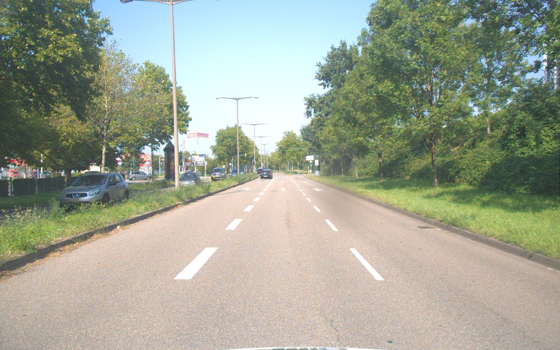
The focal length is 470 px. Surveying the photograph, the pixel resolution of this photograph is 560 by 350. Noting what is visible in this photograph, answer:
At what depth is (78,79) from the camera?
26581 mm

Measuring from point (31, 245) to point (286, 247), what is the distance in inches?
188

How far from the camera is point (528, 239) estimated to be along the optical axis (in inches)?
368

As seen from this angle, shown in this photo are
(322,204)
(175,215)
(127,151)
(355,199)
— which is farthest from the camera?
(127,151)

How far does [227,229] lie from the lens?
12.9 meters

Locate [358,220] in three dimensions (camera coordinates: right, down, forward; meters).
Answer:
(2.35, 1.49, 15.06)

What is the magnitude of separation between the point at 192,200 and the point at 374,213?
31.3ft

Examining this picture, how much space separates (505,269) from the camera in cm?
778

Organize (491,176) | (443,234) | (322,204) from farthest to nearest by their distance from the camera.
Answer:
1. (491,176)
2. (322,204)
3. (443,234)

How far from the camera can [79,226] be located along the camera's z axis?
1097 centimetres

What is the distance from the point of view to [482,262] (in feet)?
27.5

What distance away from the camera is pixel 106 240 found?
35.0 ft

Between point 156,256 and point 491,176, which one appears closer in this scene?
point 156,256

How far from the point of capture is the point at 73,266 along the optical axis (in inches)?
301

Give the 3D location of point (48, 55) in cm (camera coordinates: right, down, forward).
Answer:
(-1036, -488, 2070)

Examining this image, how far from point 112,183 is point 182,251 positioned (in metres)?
12.6

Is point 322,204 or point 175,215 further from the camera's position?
point 322,204

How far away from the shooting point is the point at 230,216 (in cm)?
1666

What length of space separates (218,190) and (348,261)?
25076 millimetres

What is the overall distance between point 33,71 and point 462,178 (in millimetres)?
25596

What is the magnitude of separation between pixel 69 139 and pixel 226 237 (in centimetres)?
4112

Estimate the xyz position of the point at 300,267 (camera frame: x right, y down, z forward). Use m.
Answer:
(0.26, 1.52, 7.89)

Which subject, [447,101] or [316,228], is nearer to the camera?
[316,228]
